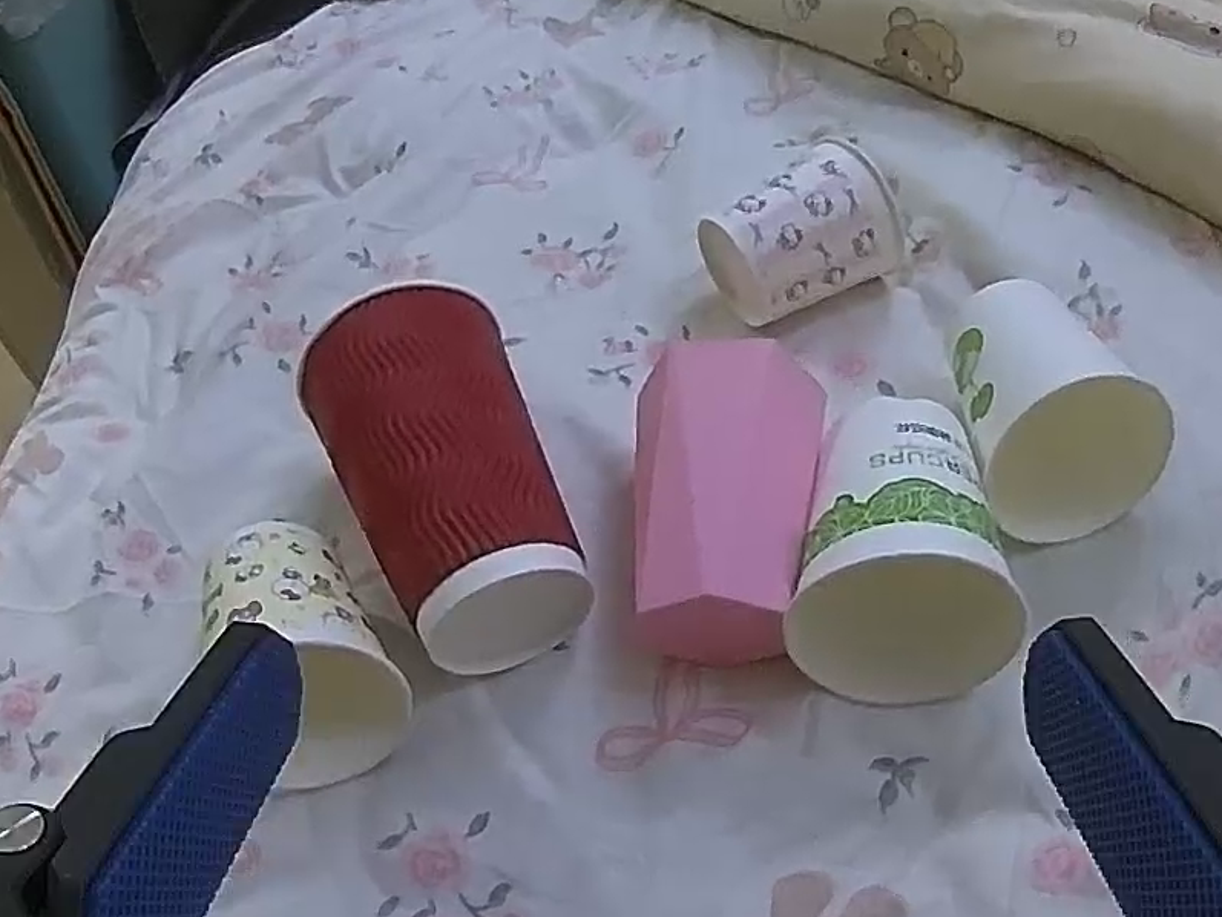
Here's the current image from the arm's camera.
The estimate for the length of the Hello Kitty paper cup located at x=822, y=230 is 3 inches.
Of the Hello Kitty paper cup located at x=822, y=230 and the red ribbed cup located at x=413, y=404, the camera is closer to the red ribbed cup.
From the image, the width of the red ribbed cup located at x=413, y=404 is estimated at 3 inches.
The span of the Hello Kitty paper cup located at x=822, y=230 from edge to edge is 2 inches.
